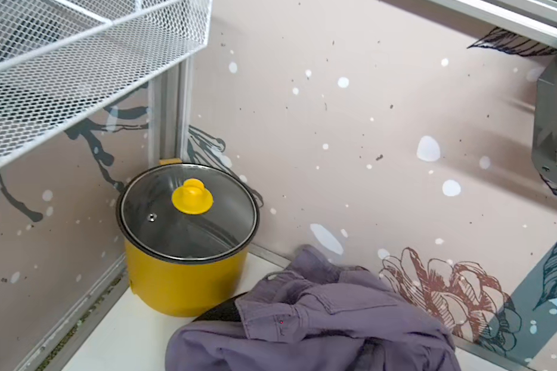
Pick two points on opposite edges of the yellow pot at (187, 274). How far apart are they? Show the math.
True span ≈ 18.9 cm
Edges: (154, 308), (205, 165)
Span in the image = √((205 − 154)² + (308 − 165)²) = 152 px
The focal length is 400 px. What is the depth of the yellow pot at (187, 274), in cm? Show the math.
Distance from the camera = focal length × true span / span in the image = 400 × 18.9 / 152 = 49.7 cm
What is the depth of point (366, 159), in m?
0.55
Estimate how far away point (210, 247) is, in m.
0.47
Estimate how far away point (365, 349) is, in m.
0.47
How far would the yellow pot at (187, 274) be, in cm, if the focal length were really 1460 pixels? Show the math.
Distance from the camera = focal length × true span / span in the image = 1460 × 18.9 / 152 = 181.5 cm
